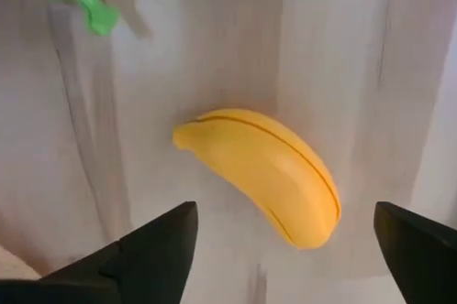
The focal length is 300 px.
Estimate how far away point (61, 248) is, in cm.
16.2
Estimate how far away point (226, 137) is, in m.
0.130
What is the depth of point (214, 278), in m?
0.189
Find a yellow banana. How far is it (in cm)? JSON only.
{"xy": [260, 187], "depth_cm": 13.6}
